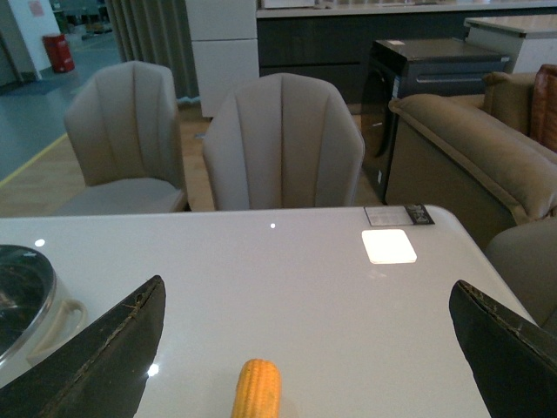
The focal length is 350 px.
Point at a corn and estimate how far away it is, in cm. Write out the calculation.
Location: (257, 387)
Edges: (236, 387), (280, 390)
Apparent size = sqrt((280 - 236)^2 + (390 - 387)^2) = 44 px
True size: about 4.7 cm
Depth = focal length * true size / apparent size = 350 * 4.7 / 44 = 37.4 cm
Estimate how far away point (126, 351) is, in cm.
7.8
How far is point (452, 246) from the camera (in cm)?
67.9
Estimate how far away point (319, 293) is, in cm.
57.7
